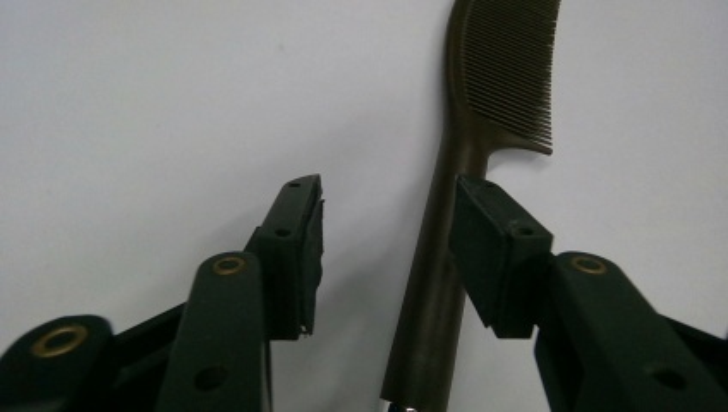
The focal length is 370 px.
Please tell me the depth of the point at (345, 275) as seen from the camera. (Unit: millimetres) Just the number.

130

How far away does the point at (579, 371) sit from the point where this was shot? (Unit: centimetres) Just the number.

6.3

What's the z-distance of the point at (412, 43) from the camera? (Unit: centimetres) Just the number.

17.1

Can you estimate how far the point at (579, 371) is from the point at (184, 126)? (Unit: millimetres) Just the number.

144

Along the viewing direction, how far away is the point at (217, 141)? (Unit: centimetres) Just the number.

14.2

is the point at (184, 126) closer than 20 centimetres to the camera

Yes

